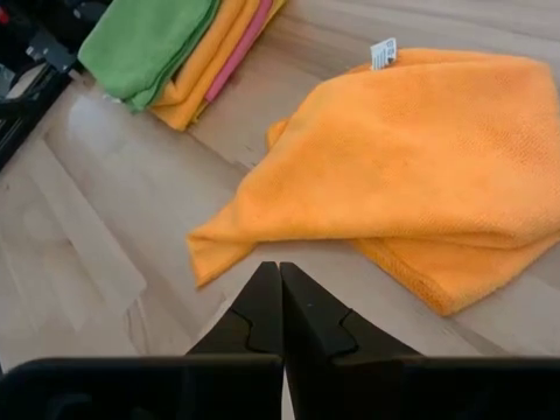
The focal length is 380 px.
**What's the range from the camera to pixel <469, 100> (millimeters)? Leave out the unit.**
270

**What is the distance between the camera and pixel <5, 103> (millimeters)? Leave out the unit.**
549

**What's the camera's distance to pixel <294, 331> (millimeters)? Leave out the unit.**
84

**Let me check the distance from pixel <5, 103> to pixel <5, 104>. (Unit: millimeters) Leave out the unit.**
3

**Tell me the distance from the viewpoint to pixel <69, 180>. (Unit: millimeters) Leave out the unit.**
483

